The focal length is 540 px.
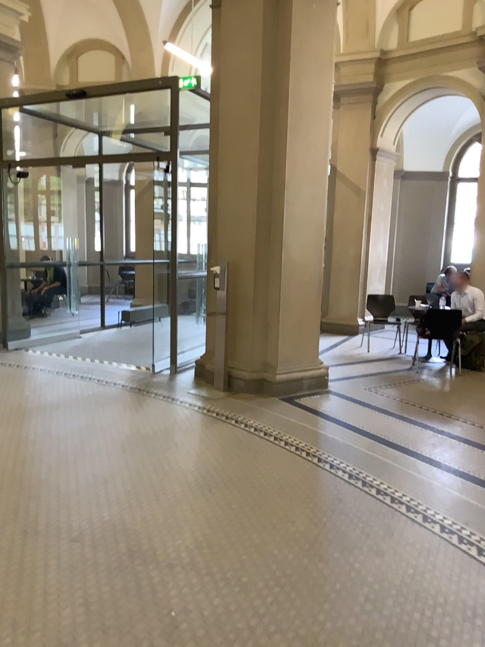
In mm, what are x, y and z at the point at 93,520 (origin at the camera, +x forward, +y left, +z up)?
(2932, 819, -1086)

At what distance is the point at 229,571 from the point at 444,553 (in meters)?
1.10

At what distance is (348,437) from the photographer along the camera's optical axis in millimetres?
4375

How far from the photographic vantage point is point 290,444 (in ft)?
13.6

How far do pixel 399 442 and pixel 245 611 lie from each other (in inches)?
94.2

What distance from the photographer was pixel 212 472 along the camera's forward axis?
3592 millimetres

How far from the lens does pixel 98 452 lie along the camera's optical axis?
3.87 m

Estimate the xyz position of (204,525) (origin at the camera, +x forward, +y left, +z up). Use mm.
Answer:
(2906, 211, -1104)

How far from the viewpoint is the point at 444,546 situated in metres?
2.79

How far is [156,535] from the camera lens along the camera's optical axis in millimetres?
2797

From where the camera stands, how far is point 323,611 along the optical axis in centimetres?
226

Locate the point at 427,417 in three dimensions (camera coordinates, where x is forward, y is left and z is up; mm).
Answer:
(4902, -1674, -871)

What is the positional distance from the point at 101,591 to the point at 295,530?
1051mm

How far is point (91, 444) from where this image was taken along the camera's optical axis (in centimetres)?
400

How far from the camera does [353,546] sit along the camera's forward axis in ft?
9.04
